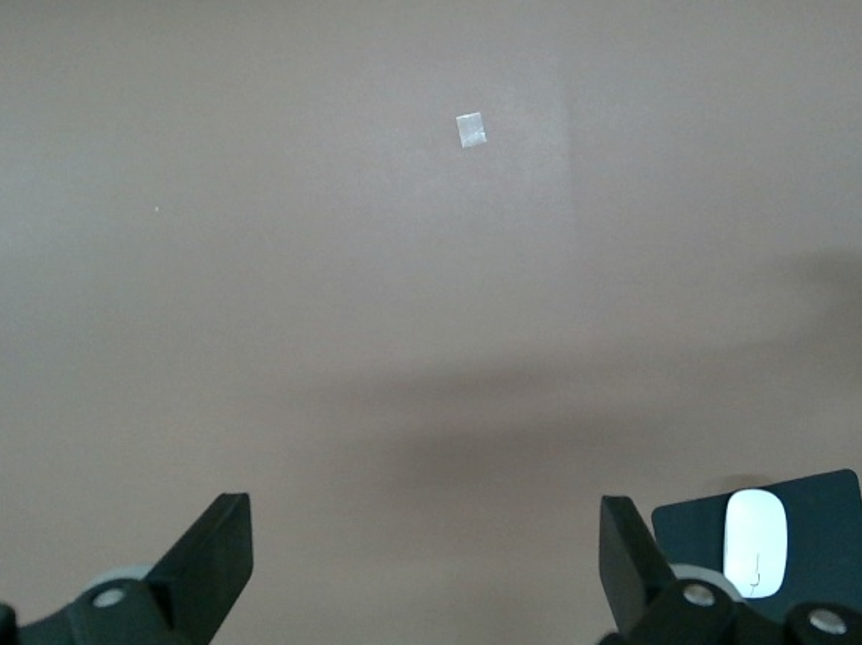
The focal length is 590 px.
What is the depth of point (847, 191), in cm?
55.5
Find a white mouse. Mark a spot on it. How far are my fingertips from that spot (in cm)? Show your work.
Where the fingertips would meet: pixel (426, 509), depth ≈ 16.4 cm
White mouse: pixel (755, 526), depth ≈ 57.0 cm
Forward = object depth - fingertip depth = 57.0 - 16.4 = 40.6 cm
Right of the fingertips ≈ 29.4 cm
Down from the fingertips ≈ 17.2 cm
Straight-line distance = √(forward² + right² + down²) = √(40.6² + 29.4² + 17.2²) = 53.0 cm
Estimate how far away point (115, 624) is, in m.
0.097
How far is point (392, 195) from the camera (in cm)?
57.8
